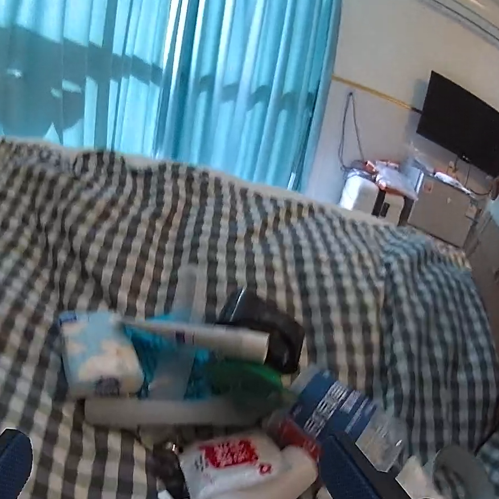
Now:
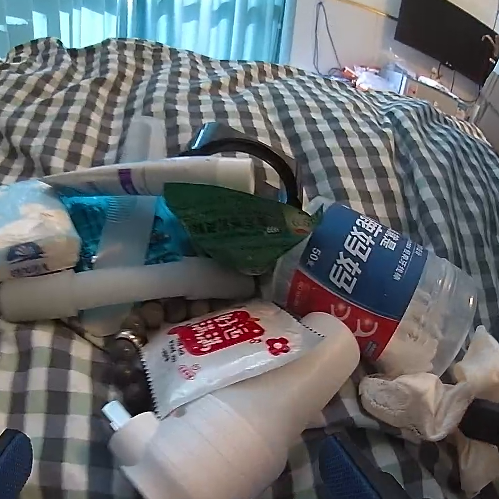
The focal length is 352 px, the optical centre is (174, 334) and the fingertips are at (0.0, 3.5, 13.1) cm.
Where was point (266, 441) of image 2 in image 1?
out of view
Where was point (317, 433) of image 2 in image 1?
out of view
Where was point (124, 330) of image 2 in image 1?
[168, 443]
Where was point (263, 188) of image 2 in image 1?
[271, 356]
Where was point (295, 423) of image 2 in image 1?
out of view
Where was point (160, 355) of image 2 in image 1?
[193, 464]
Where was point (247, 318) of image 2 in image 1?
[249, 446]
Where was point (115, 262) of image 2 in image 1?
[165, 394]
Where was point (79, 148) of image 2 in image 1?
[139, 283]
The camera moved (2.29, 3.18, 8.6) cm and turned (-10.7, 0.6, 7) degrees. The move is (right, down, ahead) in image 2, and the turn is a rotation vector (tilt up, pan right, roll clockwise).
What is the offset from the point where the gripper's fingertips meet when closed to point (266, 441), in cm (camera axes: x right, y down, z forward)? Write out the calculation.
In image 1: out of view, so can't triangulate
Estimated depth ~ 10.1 cm
Right of the camera ~ 2.8 cm
Down from the camera ~ 3.3 cm
Offset = (right, down, depth) - fingertips = (2.8, 3.3, 10.1) - (0.0, 3.5, 13.1) = (2.8, -0.2, -3.0) cm
Between the fingers? maybe
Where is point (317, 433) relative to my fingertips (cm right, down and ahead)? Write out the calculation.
In image 1: out of view, so can't triangulate
Estimated depth ~ 12.9 cm
Right of the camera ~ 5.8 cm
Down from the camera ~ 4.0 cm
Offset = (right, down, depth) - fingertips = (5.8, 4.0, 12.9) - (0.0, 3.5, 13.1) = (5.8, 0.5, -0.2) cm
Between the fingers? no
